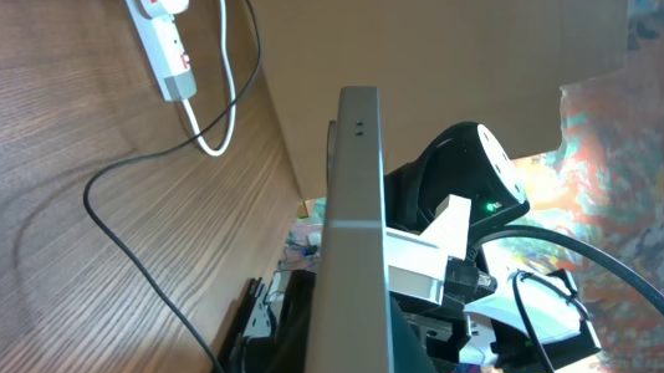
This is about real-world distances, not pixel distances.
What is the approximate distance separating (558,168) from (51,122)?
284.7cm

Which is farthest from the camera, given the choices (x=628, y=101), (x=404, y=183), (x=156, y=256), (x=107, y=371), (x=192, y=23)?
(x=628, y=101)

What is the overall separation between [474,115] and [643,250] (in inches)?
109.19

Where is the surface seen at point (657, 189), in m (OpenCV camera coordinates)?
(2.193, 0.023, 2.559)

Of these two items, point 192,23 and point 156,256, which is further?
point 192,23

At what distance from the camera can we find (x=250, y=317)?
2.001 ft

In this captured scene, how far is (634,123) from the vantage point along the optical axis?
94.38 inches

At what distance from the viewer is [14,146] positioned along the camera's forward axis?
1.055ft

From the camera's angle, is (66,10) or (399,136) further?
(399,136)

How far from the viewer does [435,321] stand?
21.5 cm

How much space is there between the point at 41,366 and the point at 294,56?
72.7 centimetres

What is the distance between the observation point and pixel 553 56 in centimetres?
81.9

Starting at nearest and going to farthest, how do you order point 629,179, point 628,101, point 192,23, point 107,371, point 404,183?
point 404,183
point 107,371
point 192,23
point 628,101
point 629,179

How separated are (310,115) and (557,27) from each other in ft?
1.86

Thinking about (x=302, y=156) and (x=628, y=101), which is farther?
(x=628, y=101)

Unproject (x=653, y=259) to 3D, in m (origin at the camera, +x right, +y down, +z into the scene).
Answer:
(2.354, 0.536, 2.796)

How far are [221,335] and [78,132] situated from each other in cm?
32.9

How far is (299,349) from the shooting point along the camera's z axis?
7.4 cm

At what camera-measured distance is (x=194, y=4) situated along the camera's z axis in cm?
63.8

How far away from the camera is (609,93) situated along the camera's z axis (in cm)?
235.0

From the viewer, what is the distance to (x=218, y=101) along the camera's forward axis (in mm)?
667

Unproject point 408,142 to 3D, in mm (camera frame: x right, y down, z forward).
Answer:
(182, -105, 943)

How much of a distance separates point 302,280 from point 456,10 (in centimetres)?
76.7
